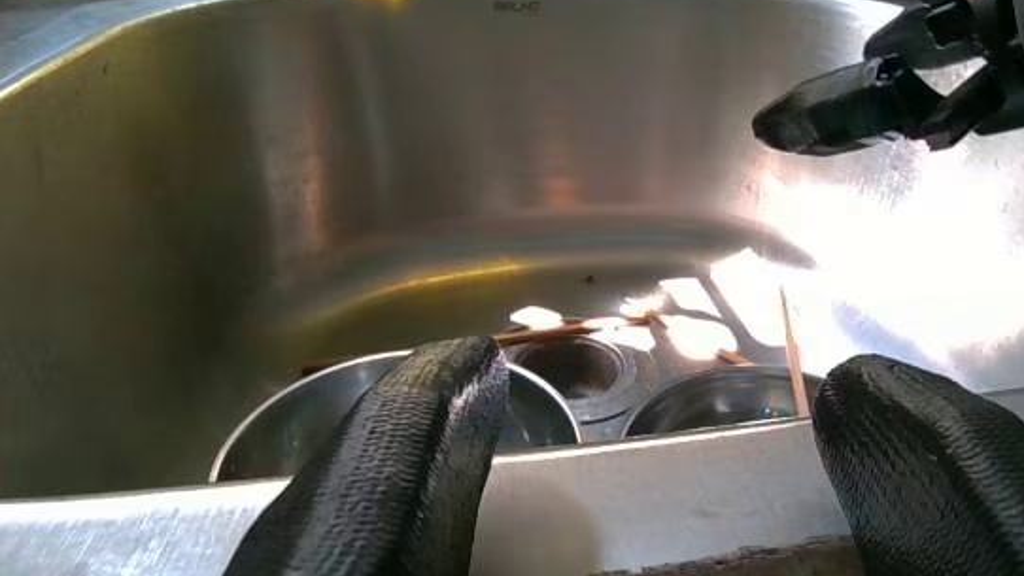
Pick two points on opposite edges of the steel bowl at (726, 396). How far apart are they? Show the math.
Physical span ≈ 8.9 cm
Opposite edges: (639, 408), (789, 388)
Apparent span = √((789 − 639)² + (408 − 388)²) = 151 px
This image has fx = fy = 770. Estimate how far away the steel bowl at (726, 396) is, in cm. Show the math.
Depth = focal length × physical span / apparent span = 770 × 8.9 / 151 = 45.4 cm
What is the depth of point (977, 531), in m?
0.066
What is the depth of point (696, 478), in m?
0.109
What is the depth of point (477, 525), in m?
0.100
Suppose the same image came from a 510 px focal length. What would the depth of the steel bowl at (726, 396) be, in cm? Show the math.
Depth = focal length × physical span / apparent span = 510 × 8.9 / 151 = 30.1 cm
